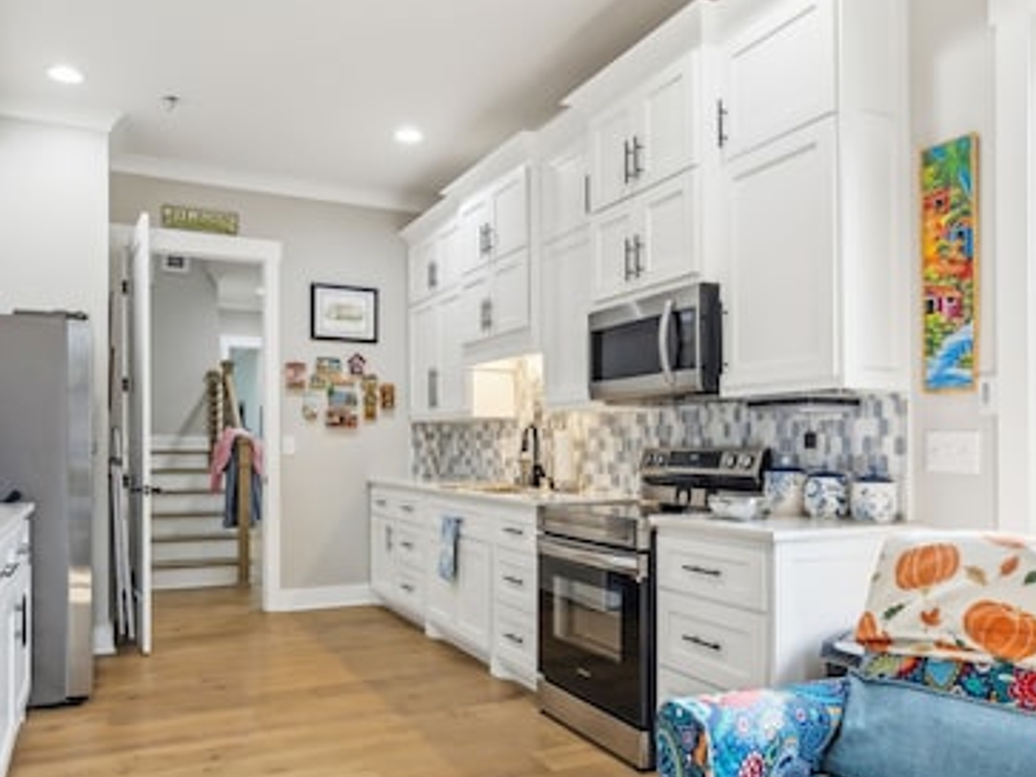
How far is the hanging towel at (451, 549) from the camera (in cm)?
438.3
